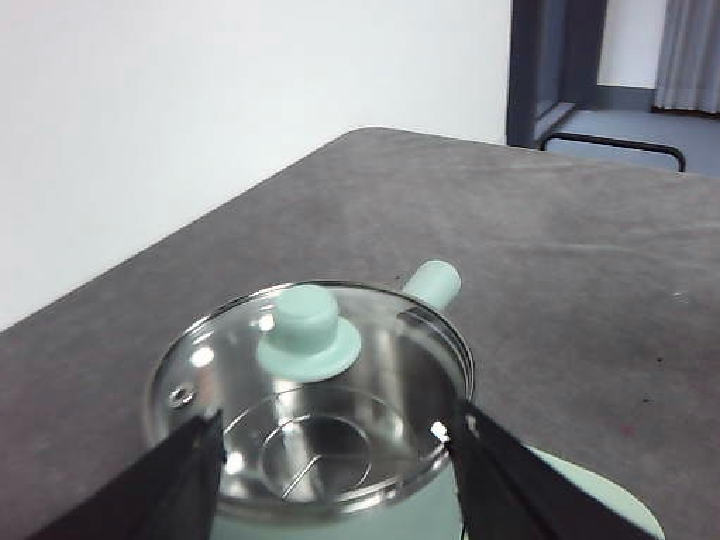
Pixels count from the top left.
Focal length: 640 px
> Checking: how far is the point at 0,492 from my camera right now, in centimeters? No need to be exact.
44 cm
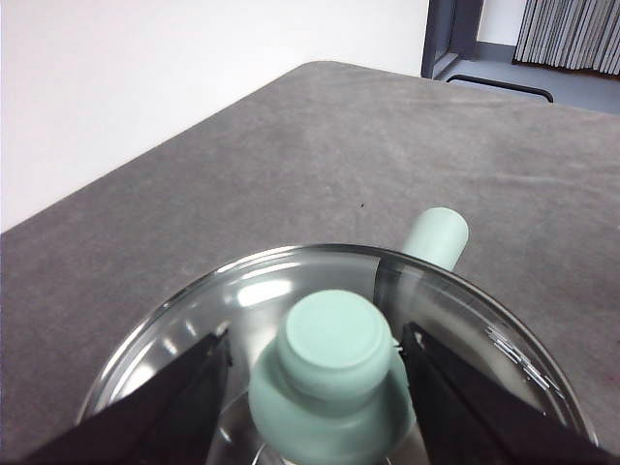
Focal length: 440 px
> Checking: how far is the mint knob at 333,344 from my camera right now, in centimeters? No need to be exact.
11 cm
